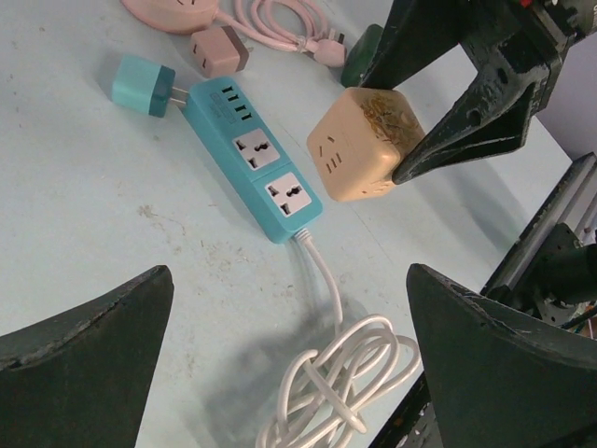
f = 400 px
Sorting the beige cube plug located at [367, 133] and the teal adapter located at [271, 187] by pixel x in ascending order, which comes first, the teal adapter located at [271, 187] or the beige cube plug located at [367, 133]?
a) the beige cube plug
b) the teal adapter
b
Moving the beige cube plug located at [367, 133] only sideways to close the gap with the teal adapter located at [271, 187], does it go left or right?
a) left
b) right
a
